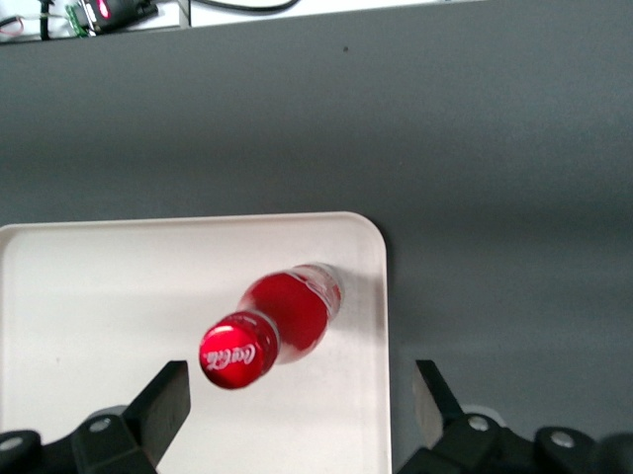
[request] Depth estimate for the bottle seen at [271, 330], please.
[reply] By my estimate, the bottle seen at [271, 330] is 175 millimeters from the camera.
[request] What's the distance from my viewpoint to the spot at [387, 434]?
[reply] The photo places the spot at [387, 434] at a depth of 316 millimeters.
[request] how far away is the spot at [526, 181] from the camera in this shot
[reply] The spot at [526, 181] appears at a camera distance of 311 millimeters.
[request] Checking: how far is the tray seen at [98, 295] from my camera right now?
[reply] The tray seen at [98, 295] has a depth from the camera of 348 millimeters.
